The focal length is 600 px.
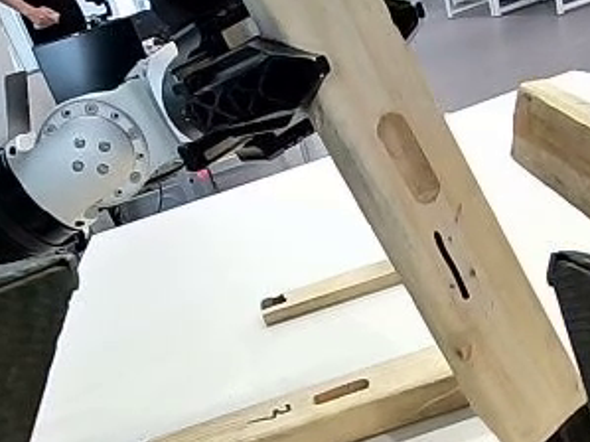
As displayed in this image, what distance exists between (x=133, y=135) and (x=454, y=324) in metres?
0.180

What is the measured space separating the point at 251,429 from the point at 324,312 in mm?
153

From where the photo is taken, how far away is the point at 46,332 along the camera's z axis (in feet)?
0.303

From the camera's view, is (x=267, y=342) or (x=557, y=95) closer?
(x=557, y=95)

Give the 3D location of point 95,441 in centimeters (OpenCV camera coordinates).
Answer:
(-12.9, 14.3, 38.5)

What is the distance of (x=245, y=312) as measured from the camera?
49.3 cm

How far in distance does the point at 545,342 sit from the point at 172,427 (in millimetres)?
249

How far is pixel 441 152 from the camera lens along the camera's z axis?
211mm

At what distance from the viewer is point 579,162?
18.9 centimetres

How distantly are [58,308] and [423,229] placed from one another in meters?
0.138

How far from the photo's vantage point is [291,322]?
18.04 inches

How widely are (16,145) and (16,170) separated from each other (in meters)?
0.014

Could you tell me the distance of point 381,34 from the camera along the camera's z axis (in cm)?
20.8

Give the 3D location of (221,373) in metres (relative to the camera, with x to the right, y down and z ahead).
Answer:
(-0.051, 0.108, 0.419)

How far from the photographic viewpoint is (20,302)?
8.5 cm

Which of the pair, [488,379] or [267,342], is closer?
[488,379]

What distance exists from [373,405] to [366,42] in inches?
7.34

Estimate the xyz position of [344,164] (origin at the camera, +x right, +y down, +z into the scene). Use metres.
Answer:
(0.017, -0.020, 0.209)

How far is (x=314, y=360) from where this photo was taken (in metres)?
0.400

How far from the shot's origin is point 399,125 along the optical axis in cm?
20.7
